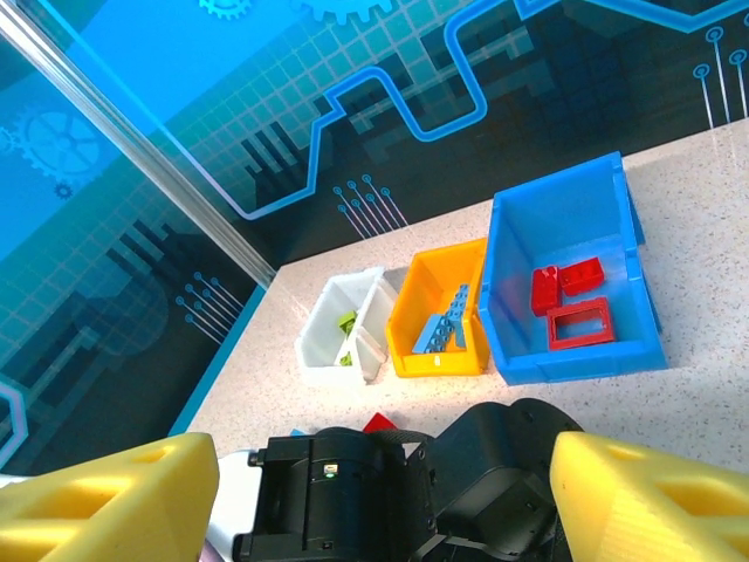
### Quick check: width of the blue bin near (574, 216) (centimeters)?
15.2 centimeters

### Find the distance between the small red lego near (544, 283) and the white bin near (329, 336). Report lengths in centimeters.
34.0 centimeters

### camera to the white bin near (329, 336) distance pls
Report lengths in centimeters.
73.3 centimeters

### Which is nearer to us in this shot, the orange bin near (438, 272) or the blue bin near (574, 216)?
the blue bin

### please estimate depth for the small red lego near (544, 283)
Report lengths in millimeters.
562 millimeters

